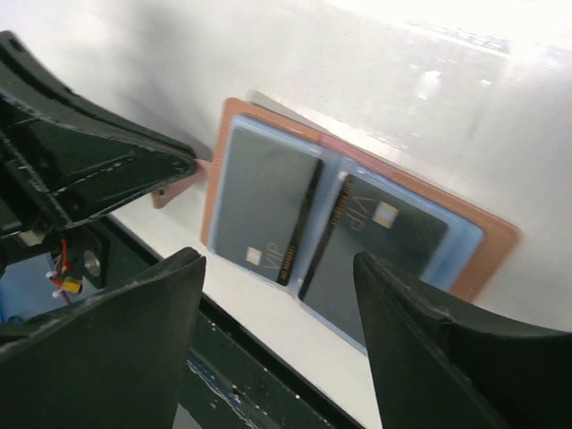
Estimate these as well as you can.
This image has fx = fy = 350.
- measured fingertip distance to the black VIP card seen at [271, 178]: 6.2 centimetres.
